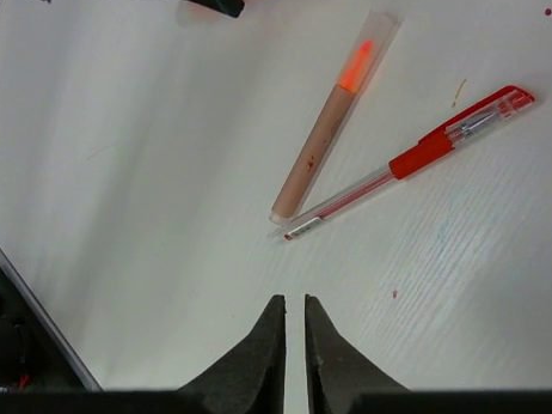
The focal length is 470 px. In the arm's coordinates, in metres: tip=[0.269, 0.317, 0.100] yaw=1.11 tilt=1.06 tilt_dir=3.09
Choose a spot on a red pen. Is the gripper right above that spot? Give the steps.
Red pen: at (510, 101)
Going straight down, the gripper lands at: (407, 295)
Offset right in the picture: about 0.051 m
Offset up in the picture: about 0.081 m
Picture right, in the arm's axes = (cos(yaw), sin(yaw)) = (cos(1.11), sin(1.11)) = (0.445, 0.896)
Picture up, in the arm's axes = (-sin(yaw), cos(yaw)) = (-0.896, 0.445)
Move = offset right * picture right + offset up * picture up = 0.051 * (0.445, 0.896) + 0.081 * (-0.896, 0.445) = (-0.050, 0.082) m
New position = tip + move = (0.269, 0.317) + (-0.050, 0.082) = (0.219, 0.399) m
Distance to move = sqrt((-0.050)^2 + 0.082^2) = 0.096 m
Lined up (within 0.02 m)? 0.096 >= 0.02, so no
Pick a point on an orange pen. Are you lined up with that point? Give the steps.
Orange pen: at (375, 37)
Going straight down, the gripper lands at: (407, 295)
Offset right in the picture: about -0.010 m
Offset up in the picture: about 0.129 m
Picture right, in the arm's axes = (cos(yaw), sin(yaw)) = (cos(1.11), sin(1.11)) = (0.445, 0.896)
Picture up, in the arm's axes = (-sin(yaw), cos(yaw)) = (-0.896, 0.445)
Move = offset right * picture right + offset up * picture up = -0.010 * (0.445, 0.896) + 0.129 * (-0.896, 0.445) = (-0.120, 0.048) m
New position = tip + move = (0.269, 0.317) + (-0.120, 0.048) = (0.149, 0.365) m
Distance to move = sqrt((-0.120)^2 + 0.048^2) = 0.129 m
Lined up (within 0.02 m)? 0.129 >= 0.02, so no
